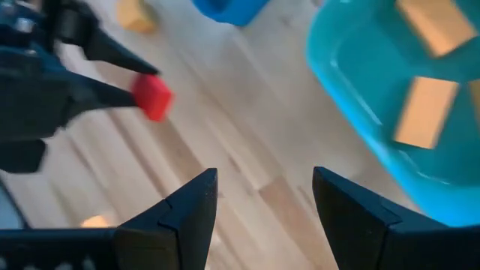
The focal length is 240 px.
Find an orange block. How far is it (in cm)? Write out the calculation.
Pixel: (432, 94)
Edge pixels: (413, 144), (438, 79)
Size in pixels = sqrt((438 - 413)**2 + (144 - 79)**2) = 70 px
True size ~ 6.0 cm
Distance = focal length * true size / size in pixels = 240 * 6.0 / 70 = 20.6 cm
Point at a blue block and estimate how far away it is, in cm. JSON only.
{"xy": [235, 12], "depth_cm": 23.5}
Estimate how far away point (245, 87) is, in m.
0.29
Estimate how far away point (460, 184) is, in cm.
22.6
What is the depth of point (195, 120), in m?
0.32
